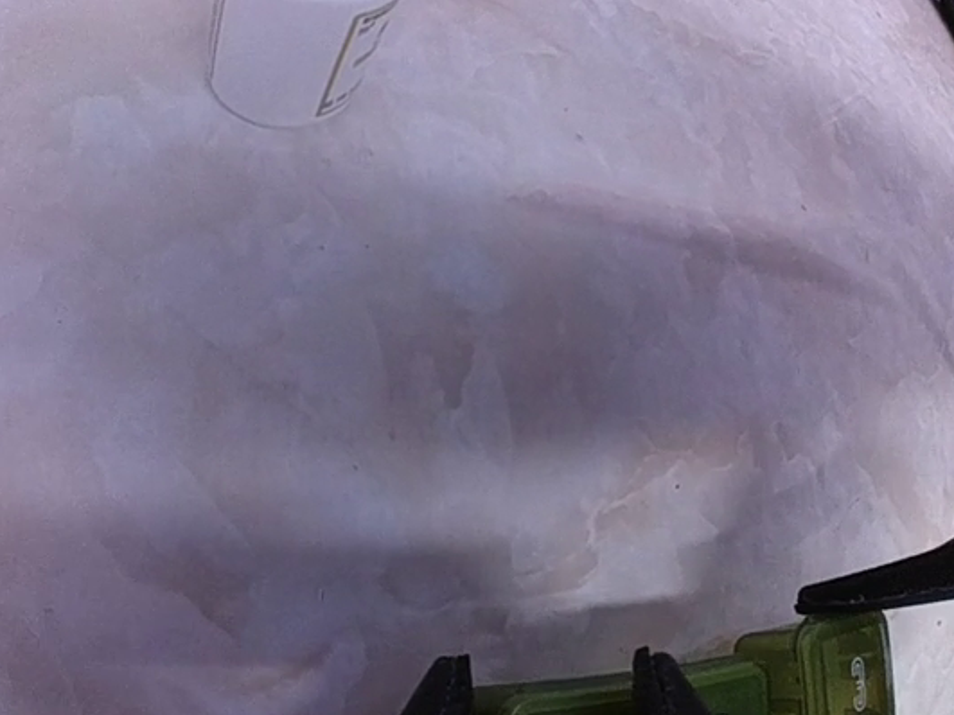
Between the bottle near (304, 2) and the image centre, which has the smaller pixel x-coordinate, the object or the centre? Answer in JSON.

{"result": "the object"}

If you were aiming the camera, would you swing it right or left to put the green container near (827, 663) dead centre? Answer in JSON.

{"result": "right"}

